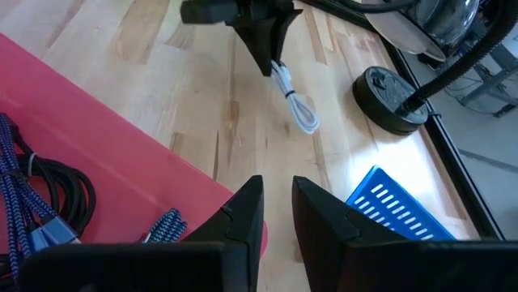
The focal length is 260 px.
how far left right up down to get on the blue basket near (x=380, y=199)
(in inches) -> 4.5 inches right, 3.5 inches down
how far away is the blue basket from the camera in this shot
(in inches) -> ~10.4 inches
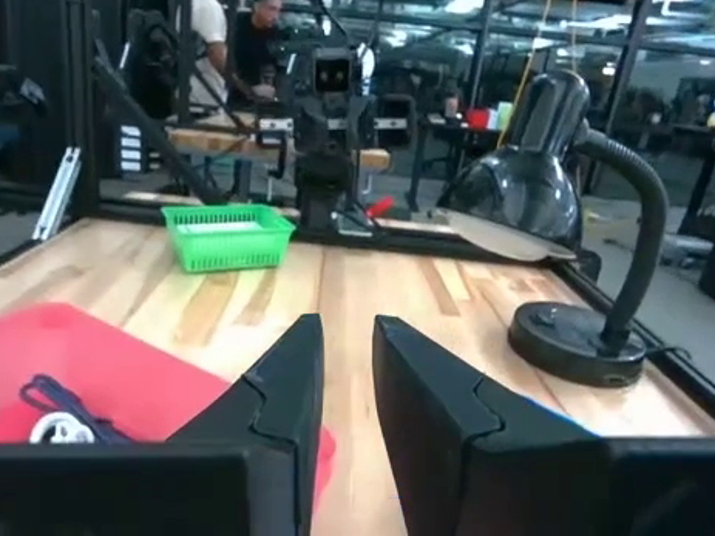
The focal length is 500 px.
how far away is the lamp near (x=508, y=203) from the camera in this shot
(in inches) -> ~16.5 inches
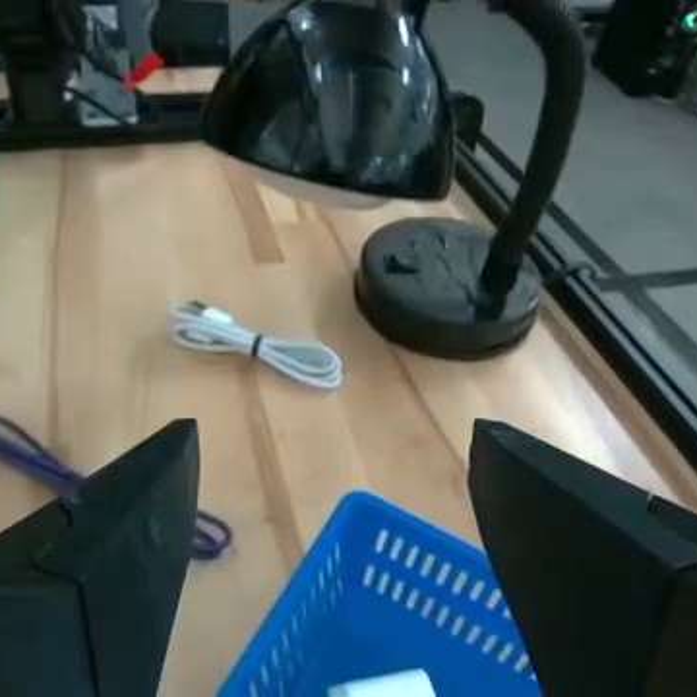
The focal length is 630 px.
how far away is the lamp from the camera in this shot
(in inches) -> ~11.0 inches
